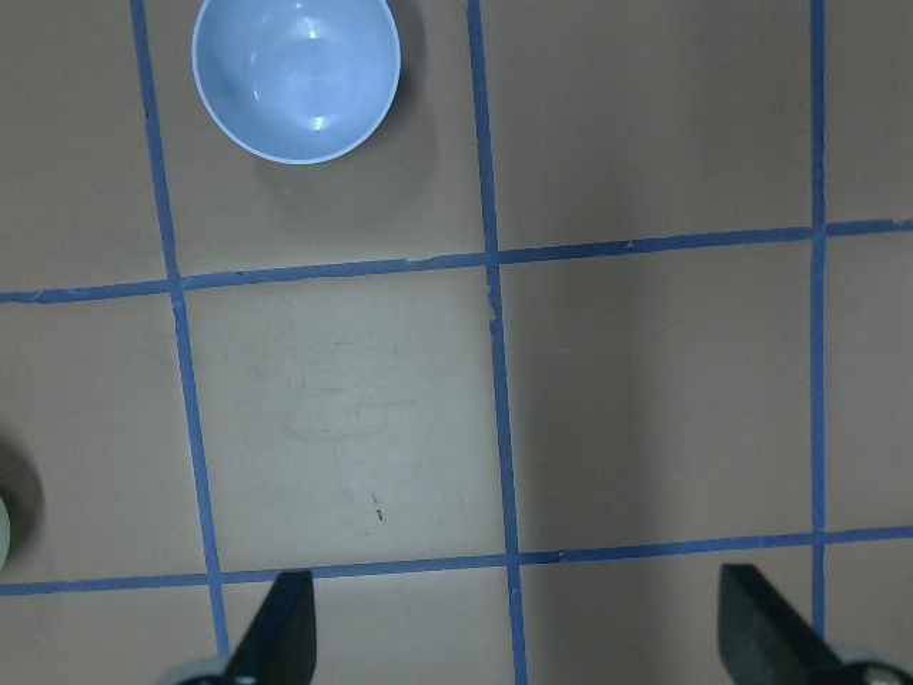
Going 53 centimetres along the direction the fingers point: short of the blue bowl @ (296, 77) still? no
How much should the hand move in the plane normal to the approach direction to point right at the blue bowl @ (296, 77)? 132 millimetres left, 211 millimetres up
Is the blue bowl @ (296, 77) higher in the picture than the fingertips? yes
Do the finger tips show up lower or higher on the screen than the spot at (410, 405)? lower
